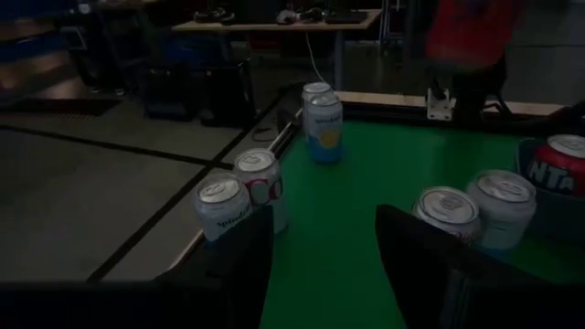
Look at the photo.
**Question:** fingertips to the lemon can at (325, 109) under 240mm?
a. No b. Yes
**Answer:** a

**Question:** What distance along the pointing axis separates the jaws from the silver can at (445, 206)?
a. 252mm b. 165mm
**Answer:** b

**Question:** what's the side-to-side gap from the fingers to the silver can at (445, 206)
a. 139mm to the right b. 139mm to the left
**Answer:** a

**Question:** how far is the red can at (558, 165) off the gripper centerline, left or right?
a. 305mm to the right b. 305mm to the left
**Answer:** a

**Question:** How far is the red can at (558, 165) in front of your fingers, counting only the direction they point?
a. 235mm b. 486mm
**Answer:** a

